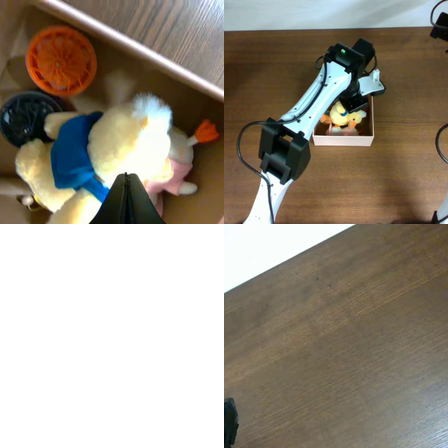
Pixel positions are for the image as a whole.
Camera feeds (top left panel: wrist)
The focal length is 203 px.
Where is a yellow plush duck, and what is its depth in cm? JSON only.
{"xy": [129, 140], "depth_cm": 10.9}
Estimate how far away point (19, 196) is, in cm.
20.8
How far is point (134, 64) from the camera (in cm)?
18.5
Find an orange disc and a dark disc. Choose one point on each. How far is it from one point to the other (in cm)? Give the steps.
Orange disc: at (62, 60), depth ≈ 15.4 cm
Dark disc: at (23, 118), depth ≈ 15.9 cm
Gap in the image plane ≈ 5.5 cm
Depth gap = 15.9 - 15.4 = 0.5 cm
Total distance = √(gap in the image plane² + depth gap²) = √(5.5² + 0.5²) = 5.5 cm
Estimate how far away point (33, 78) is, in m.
0.154
